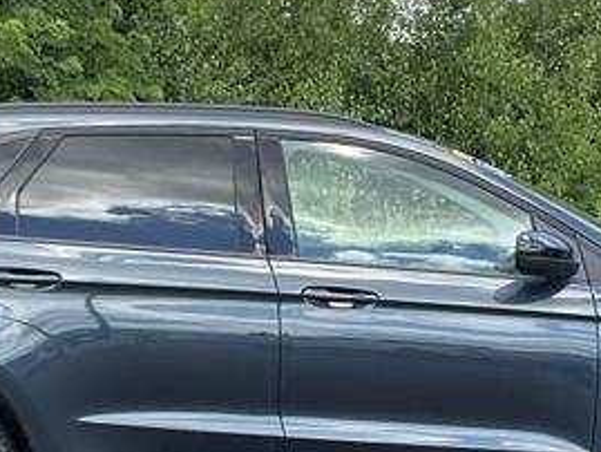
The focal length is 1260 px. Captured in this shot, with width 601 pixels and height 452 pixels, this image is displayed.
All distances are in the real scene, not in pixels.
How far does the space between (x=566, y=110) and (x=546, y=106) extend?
616 millimetres

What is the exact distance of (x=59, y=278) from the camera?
436 cm

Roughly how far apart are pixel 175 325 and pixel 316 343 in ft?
1.60

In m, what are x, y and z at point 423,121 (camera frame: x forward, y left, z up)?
(18.46, -1.79, 1.50)

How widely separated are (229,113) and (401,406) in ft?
4.13

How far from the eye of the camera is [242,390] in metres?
4.35

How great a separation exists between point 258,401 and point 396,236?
0.77 metres

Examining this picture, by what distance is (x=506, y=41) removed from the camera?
1822 centimetres

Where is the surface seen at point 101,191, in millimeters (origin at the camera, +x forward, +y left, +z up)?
(4539, 713, 123)

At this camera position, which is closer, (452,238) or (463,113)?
(452,238)

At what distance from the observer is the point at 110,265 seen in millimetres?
4393

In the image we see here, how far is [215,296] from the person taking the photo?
4.36 m

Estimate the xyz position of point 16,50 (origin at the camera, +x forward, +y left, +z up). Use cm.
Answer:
(1437, 320, 197)

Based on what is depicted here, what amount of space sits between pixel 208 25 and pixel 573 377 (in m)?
15.1

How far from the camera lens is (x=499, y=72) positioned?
17.7 meters

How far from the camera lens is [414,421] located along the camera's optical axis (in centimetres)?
437

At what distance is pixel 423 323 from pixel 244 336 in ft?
2.03

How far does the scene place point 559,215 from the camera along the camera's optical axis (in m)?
4.57

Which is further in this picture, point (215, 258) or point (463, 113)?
point (463, 113)

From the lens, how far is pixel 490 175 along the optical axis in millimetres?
4633

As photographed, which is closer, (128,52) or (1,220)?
(1,220)
